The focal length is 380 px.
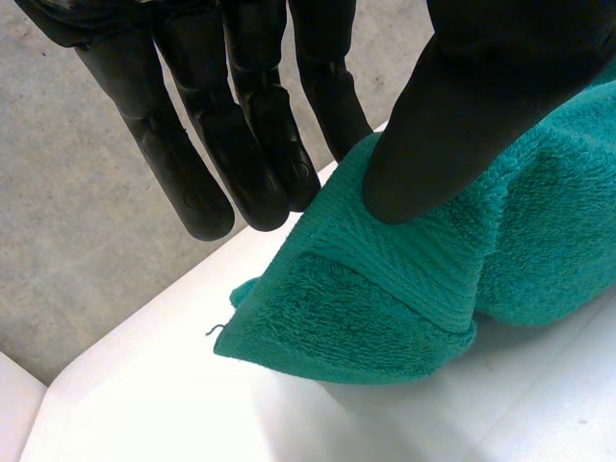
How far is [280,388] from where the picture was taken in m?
0.294

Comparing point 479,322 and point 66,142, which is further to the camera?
point 66,142

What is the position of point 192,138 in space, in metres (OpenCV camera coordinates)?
(-0.190, -0.157, 0.616)

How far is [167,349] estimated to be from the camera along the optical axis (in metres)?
0.452

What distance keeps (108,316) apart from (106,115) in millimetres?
317

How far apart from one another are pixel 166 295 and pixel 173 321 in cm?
11.6

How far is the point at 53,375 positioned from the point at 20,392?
0.237ft

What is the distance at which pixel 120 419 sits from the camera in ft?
1.254

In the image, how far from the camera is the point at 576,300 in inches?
7.60

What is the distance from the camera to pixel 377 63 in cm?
72.2

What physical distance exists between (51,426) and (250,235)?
14.28 inches

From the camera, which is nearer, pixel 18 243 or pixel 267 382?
pixel 267 382

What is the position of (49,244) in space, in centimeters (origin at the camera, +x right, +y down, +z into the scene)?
(-38.9, 1.6, 56.2)

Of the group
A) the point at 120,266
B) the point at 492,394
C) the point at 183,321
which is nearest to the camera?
the point at 492,394

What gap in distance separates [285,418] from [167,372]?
19.6 cm

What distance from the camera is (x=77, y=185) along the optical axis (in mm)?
561

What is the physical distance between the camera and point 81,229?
574 millimetres

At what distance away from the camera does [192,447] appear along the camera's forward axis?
0.963ft

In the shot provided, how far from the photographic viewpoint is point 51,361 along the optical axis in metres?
0.593

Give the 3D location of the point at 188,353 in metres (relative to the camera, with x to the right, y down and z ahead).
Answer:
(-0.134, 0.133, 0.417)

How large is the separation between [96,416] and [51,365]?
0.250 m

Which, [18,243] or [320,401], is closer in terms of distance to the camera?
[320,401]

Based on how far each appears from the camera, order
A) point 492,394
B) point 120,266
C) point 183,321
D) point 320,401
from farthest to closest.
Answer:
point 120,266 → point 183,321 → point 320,401 → point 492,394
